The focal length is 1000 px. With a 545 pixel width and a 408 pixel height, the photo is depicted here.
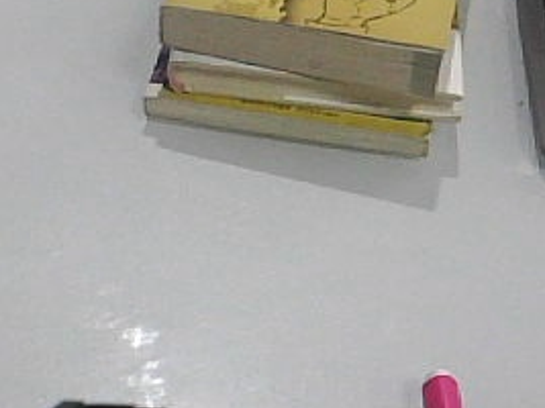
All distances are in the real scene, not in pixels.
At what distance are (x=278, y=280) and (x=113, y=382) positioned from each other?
92 millimetres

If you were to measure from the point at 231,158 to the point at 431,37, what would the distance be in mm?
119

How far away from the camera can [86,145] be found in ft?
1.713

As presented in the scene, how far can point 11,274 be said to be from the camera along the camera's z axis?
454mm

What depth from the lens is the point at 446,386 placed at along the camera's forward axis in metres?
0.405

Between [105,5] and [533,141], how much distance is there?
267mm

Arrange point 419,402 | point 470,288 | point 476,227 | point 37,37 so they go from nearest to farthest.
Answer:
point 419,402
point 470,288
point 476,227
point 37,37

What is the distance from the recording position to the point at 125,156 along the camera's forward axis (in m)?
0.518

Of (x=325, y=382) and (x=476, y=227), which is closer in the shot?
(x=325, y=382)

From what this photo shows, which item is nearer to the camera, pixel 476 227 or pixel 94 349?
pixel 94 349

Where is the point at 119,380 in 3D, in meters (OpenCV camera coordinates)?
(-0.063, 0.073, 0.415)

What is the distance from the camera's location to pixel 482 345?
0.444 metres

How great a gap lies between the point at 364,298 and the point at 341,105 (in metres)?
0.120

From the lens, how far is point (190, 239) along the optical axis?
0.478 meters

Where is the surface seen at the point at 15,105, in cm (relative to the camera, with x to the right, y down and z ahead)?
(-13.5, -5.2, 54.1)

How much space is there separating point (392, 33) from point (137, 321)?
18.9cm

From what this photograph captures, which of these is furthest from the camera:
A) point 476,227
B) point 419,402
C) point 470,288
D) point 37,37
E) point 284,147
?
point 37,37

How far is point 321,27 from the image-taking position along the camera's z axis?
500 millimetres

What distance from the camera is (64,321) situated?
0.437 metres

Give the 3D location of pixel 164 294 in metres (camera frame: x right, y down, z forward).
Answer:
(-0.049, 0.041, 0.452)

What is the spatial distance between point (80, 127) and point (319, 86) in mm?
126

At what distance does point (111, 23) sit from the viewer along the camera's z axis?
603 mm

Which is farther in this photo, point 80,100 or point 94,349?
point 80,100
